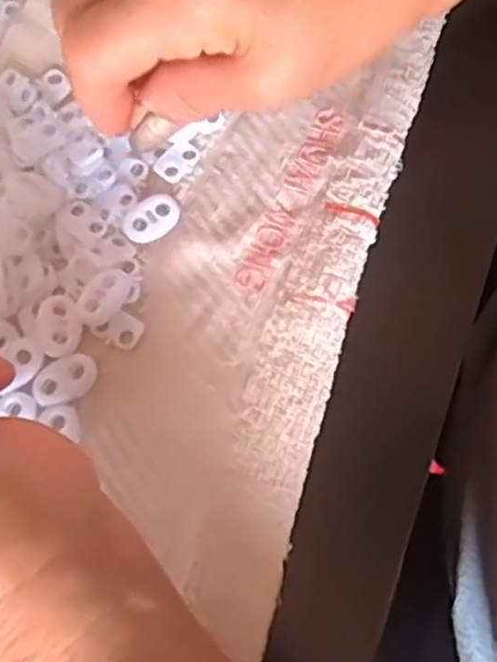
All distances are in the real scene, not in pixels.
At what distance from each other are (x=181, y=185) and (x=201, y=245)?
2.7 centimetres

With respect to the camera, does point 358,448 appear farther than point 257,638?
Yes

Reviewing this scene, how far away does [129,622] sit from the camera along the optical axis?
0.662 ft

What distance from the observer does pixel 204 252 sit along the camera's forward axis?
0.29 meters

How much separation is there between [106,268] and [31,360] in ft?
0.13

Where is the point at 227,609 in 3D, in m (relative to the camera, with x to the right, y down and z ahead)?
(-0.005, 0.087, 0.261)

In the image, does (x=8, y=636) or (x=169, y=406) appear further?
(x=169, y=406)

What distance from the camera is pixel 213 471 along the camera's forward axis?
0.27m

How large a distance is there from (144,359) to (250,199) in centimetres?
7.2

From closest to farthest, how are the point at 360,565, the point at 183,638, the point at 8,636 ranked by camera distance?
the point at 8,636
the point at 183,638
the point at 360,565

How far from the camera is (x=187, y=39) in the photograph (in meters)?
0.20

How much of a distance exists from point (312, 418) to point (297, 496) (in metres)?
0.03

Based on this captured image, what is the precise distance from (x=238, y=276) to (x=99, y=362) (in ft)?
0.19

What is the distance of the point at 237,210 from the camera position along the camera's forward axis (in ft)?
0.95

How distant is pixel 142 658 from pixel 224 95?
156mm

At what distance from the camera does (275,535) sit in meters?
0.26

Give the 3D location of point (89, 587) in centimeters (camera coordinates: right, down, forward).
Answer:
(-3.6, 5.9, 19.7)

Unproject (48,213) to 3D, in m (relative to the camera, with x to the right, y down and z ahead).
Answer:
(-0.074, -0.046, 0.284)

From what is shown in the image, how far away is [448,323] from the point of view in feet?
2.10

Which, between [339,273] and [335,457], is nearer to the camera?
[339,273]

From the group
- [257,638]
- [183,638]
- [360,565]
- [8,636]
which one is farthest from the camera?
[360,565]

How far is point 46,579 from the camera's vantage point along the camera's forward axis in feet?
0.62

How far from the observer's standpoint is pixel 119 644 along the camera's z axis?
0.649ft
